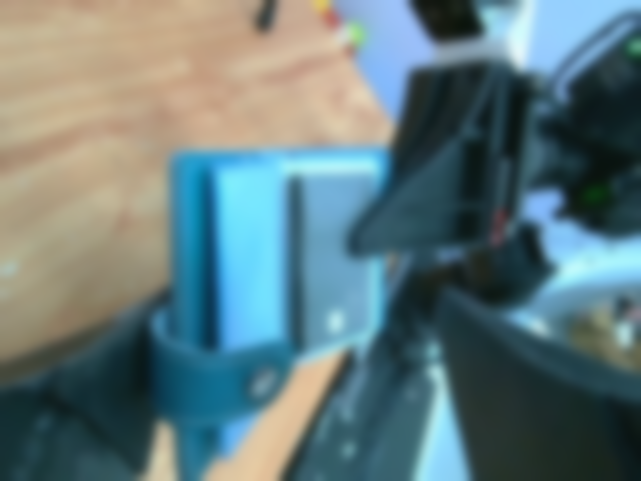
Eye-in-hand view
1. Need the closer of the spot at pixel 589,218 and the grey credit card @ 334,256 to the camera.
grey credit card @ 334,256
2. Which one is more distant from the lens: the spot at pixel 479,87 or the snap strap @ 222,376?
spot at pixel 479,87
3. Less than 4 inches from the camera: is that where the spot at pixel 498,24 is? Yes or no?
no
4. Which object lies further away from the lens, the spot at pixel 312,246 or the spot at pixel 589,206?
spot at pixel 589,206
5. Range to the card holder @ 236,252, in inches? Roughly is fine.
5
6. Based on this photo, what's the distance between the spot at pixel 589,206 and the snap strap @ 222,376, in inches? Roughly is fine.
12
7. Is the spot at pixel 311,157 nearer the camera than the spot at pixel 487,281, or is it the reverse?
spot at pixel 311,157
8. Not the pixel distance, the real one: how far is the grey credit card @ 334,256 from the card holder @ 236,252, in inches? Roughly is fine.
3
